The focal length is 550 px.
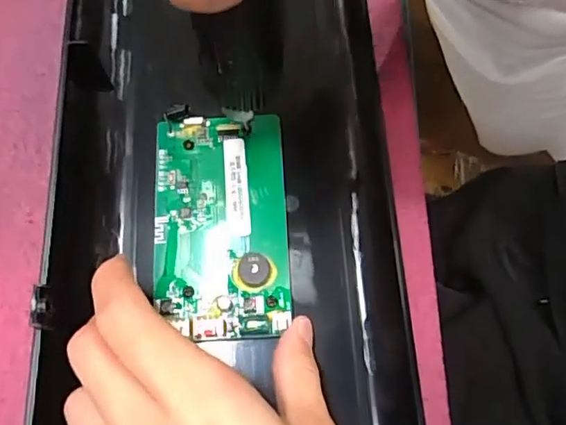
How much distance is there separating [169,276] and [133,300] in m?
0.063

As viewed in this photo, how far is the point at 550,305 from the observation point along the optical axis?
397mm

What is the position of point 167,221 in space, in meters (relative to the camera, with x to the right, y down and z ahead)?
(-0.053, 0.004, 0.253)

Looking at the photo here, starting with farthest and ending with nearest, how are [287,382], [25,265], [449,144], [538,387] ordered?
1. [449,144]
2. [538,387]
3. [25,265]
4. [287,382]

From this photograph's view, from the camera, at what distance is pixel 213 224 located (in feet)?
0.826

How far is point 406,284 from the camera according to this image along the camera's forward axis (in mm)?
250

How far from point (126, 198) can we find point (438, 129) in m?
0.668

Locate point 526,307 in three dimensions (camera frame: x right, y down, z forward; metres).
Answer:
(0.179, 0.070, 0.404)

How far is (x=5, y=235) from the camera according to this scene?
0.260 metres

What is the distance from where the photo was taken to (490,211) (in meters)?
0.437

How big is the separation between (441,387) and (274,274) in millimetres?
86

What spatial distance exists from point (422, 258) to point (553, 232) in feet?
0.686

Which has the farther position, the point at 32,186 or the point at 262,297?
the point at 32,186

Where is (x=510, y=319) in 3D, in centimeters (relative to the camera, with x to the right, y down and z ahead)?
(16.7, 7.9, 40.4)

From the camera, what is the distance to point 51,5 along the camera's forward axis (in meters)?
0.311

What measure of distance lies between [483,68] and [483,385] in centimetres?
22.8

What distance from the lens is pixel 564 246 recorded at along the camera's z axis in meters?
0.405

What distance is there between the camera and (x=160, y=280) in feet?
0.799

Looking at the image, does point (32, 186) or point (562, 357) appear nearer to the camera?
point (32, 186)

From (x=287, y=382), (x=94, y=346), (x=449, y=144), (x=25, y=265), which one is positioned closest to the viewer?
(x=94, y=346)

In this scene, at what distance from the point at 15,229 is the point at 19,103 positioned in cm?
7.1

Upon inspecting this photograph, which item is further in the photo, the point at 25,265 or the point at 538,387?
the point at 538,387

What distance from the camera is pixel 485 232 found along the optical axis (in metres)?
0.432
